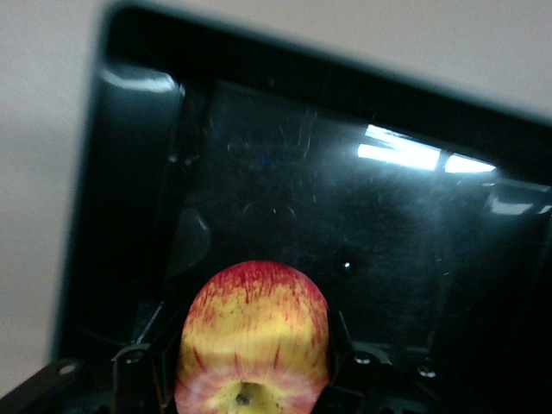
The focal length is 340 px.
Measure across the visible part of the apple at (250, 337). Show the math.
Real size: about 5.6 cm
Edges: (182, 337), (328, 337)
Size in pixels = 328 - 182 = 146 px
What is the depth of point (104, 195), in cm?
17.0
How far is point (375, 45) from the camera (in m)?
0.232
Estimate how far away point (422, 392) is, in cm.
9.9
